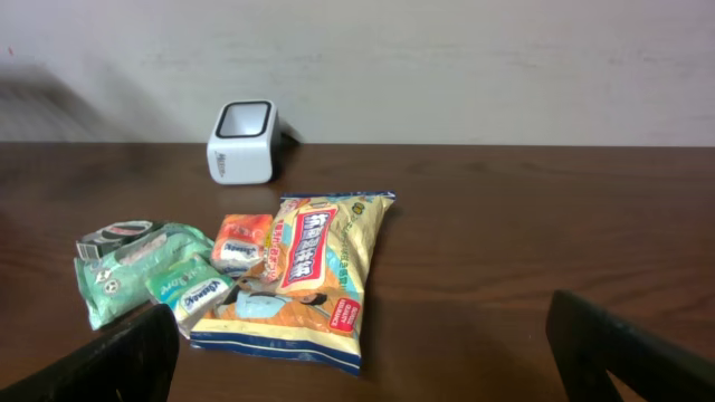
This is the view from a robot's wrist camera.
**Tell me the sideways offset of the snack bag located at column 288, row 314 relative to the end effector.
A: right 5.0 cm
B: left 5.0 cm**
B: left 5.0 cm

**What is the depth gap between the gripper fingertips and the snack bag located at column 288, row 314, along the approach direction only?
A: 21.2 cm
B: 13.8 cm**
B: 13.8 cm

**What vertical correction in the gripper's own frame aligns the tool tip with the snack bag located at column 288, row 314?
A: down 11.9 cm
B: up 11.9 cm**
A: down 11.9 cm

